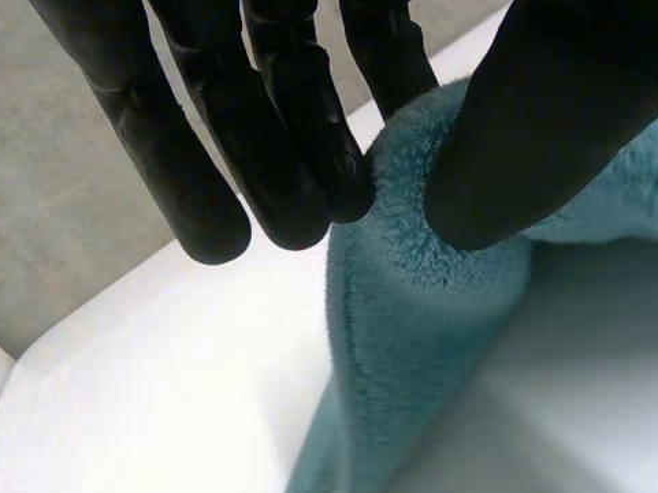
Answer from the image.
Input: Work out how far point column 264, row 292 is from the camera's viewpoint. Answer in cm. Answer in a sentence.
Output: That's 44.5 cm.
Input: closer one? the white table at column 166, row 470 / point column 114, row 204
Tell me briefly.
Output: Should be the white table at column 166, row 470.
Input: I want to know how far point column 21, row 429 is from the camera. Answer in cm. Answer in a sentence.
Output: It's about 48.1 cm away.
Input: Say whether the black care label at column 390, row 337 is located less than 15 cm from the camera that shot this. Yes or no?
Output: The camera can't see the black care label from here.
